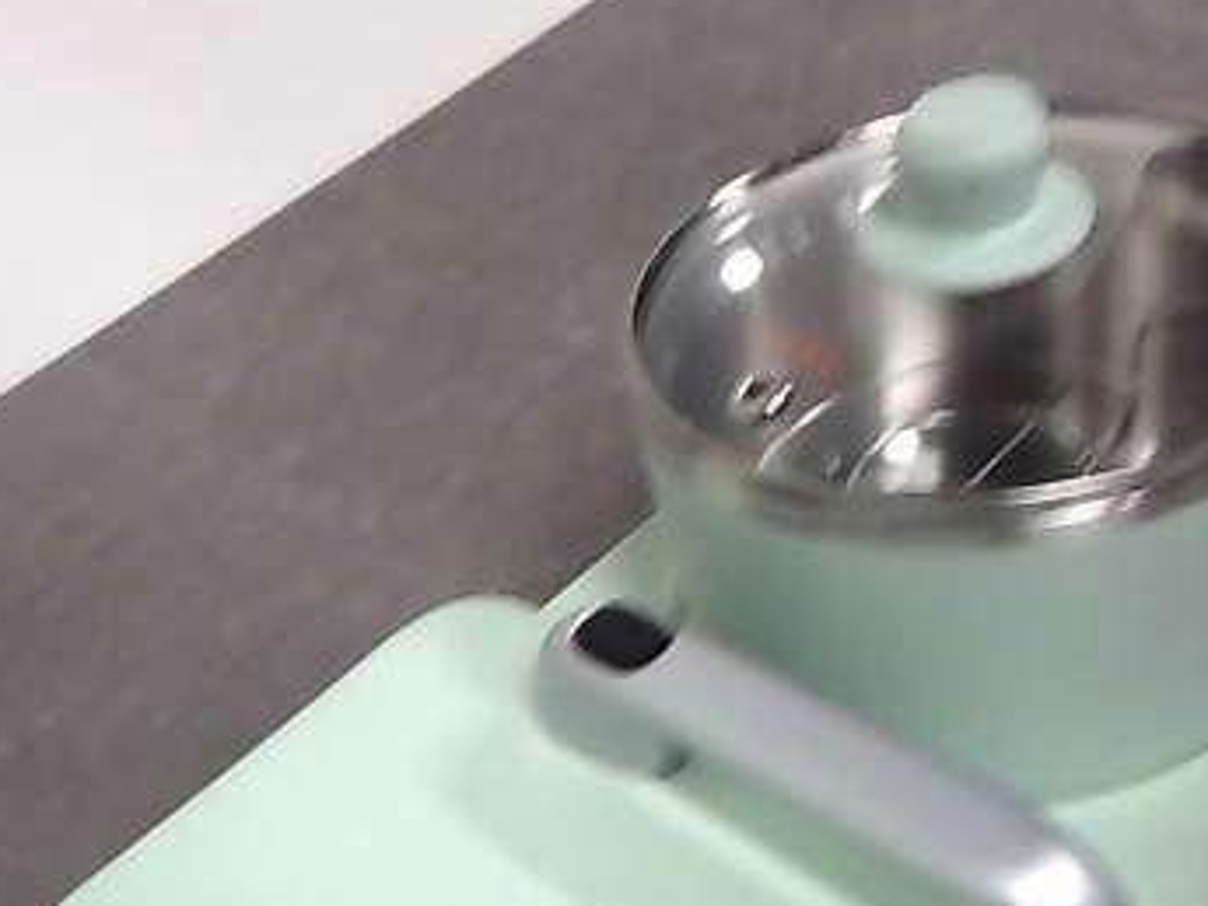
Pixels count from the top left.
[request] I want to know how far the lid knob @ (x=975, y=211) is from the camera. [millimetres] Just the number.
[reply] 333
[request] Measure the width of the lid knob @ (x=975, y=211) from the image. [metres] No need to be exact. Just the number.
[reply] 0.04
